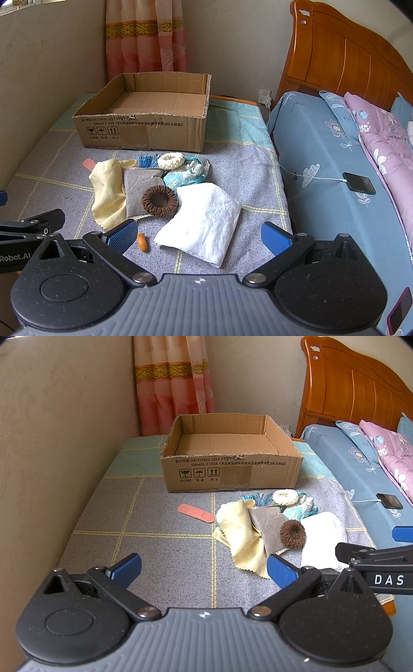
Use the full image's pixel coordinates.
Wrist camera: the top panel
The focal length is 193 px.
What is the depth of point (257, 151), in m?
0.365
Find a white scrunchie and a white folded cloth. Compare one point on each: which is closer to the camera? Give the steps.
White scrunchie: at (171, 160), depth ≈ 27.4 cm
White folded cloth: at (203, 222), depth ≈ 22.5 cm
Depths: 22.5 < 27.4
Closer: white folded cloth
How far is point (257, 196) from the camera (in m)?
0.295
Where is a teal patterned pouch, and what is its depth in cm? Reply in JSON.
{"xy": [186, 173], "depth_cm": 27.6}
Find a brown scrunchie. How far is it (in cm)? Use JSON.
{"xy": [160, 200], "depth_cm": 25.9}
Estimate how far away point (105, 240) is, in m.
0.093
